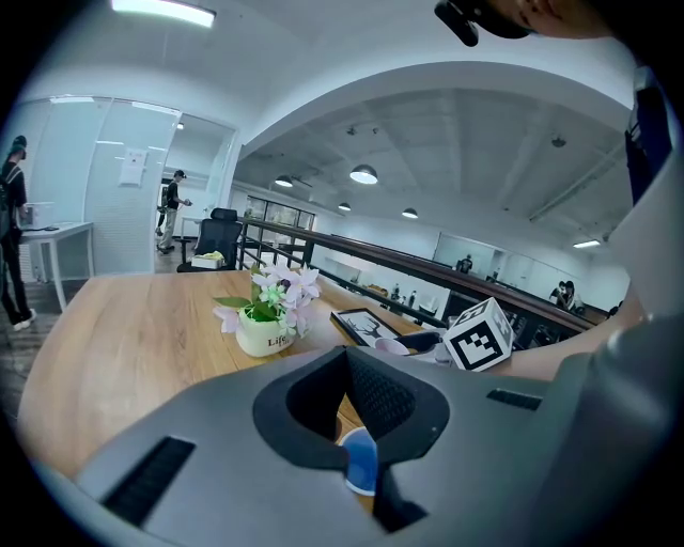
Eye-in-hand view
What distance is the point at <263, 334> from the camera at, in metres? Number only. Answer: 0.27
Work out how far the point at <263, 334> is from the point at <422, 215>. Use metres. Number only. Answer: 6.18
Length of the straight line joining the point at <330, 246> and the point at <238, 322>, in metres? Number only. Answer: 0.79
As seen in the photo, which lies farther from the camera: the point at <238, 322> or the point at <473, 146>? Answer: point at <473, 146>
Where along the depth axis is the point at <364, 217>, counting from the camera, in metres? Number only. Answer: 6.23
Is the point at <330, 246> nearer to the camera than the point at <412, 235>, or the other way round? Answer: point at <330, 246>
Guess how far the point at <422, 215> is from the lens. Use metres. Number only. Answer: 5.26
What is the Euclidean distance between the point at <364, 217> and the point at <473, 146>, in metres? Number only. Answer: 4.40
